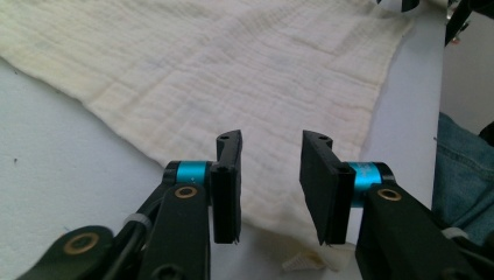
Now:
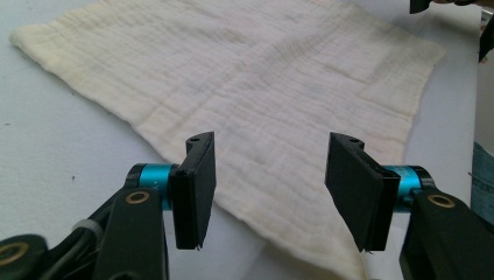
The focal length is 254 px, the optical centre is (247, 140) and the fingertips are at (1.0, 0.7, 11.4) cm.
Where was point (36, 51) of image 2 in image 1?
out of view
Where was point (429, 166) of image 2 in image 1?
[396, 133]
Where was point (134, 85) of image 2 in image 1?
[86, 62]
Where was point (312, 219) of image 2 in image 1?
[276, 188]
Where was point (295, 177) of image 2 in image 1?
[259, 148]
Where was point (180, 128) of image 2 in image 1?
[136, 104]
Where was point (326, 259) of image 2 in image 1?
[291, 226]
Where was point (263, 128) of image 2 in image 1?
[227, 101]
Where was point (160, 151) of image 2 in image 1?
[113, 127]
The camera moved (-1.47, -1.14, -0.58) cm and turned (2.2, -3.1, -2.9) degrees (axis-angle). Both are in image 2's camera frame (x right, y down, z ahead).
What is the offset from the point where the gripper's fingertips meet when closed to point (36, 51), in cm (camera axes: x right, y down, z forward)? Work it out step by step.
Same point in image 1: out of view, so can't triangulate
Depth by eye ≈ 19.1 cm
Right of the camera ≈ -16.1 cm
Down from the camera ≈ -6.8 cm
From the fingertips = (right, down, depth) - fingertips = (-16.1, -6.8, 19.1) - (1.0, 0.7, 11.4) = (-17.1, -7.5, 7.7) cm
Between the fingers? no
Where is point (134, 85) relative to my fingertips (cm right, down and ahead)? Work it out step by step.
Same point in image 1: (86, 62)
Lens distortion: small
Without the rotation = (86, 62) rotated by (-2.2, 3.1, 2.9) degrees = (110, 67)
Parallax in x = 110 - 134 = -24 px
Pixels from centre = 110 - 247 = -137 px
Depth = (focal length · move right - pixels from centre · move ahead) / parallax = (254 · (-1.47) - (-137) · (-0.58)) / (-24) = (-373.38 - 79.46) / (-24) = -452.84 / (-24) = 18.9 cm
Right of the camera = (x - centre x) · depth / focal length = (134 - 247) · 18.9 / 254 = -8.4 cm
Down from the camera = (y - centre y) · depth / focal length = (85 - 140) · 18.9 / 254 = -4.1 cm
From the fingertips = (right, down, depth) - fingertips = (-8.4, -4.1, 18.9) - (1.0, 0.7, 11.4) = (-9.4, -4.8, 7.5) cm
Between the fingers? no
